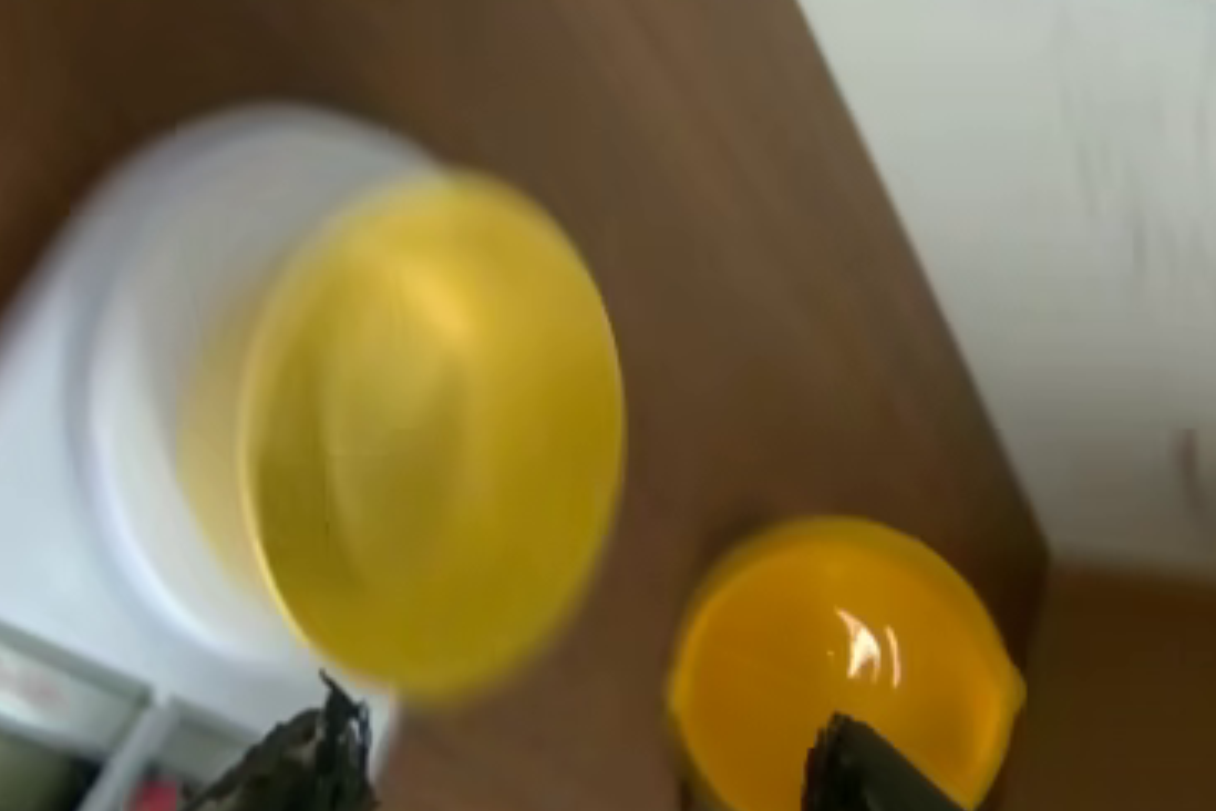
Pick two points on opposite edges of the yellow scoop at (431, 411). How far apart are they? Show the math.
Physical size ~ 11.8 cm
Endpoints: (404, 688), (455, 179)
Size in the image = sqrt((455 - 404)**2 + (688 - 179)**2) = 512 px
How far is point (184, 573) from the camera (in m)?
0.250
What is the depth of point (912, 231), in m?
0.677
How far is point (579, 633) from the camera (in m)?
0.430
